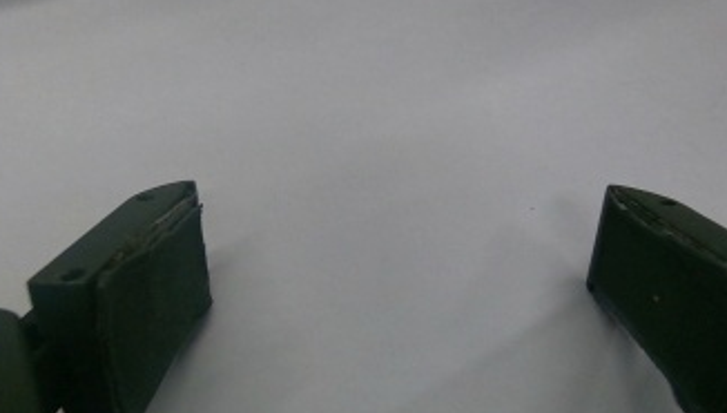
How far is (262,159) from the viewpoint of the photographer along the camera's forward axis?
0.123 m

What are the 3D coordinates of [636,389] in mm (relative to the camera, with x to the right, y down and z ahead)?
(53, 35, 91)

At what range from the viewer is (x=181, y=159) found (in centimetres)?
12.2

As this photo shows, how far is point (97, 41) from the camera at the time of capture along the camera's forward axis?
0.149 metres

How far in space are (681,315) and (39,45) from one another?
0.177 m

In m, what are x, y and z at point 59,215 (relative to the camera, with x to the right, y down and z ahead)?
(-0.070, 0.002, 0.112)

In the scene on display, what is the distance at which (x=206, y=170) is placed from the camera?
0.396 ft

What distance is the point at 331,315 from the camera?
0.099m

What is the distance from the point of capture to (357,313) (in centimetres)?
9.9

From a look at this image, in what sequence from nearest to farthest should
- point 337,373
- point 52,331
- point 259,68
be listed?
point 52,331, point 337,373, point 259,68

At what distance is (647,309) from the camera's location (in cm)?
8.0

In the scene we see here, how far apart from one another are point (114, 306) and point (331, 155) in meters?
0.071

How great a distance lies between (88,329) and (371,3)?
5.41 inches

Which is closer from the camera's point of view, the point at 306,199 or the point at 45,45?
the point at 306,199

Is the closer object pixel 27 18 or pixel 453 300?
pixel 453 300

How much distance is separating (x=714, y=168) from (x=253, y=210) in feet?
0.387

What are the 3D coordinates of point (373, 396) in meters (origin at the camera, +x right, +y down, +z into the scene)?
(0.002, 0.036, 0.090)

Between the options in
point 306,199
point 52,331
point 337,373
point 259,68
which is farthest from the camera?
point 259,68

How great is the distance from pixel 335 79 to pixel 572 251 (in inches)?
3.12

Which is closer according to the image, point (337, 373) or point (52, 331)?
point (52, 331)

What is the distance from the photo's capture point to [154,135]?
127 mm

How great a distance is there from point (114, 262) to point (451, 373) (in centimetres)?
6.3

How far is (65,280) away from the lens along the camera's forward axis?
0.060 m
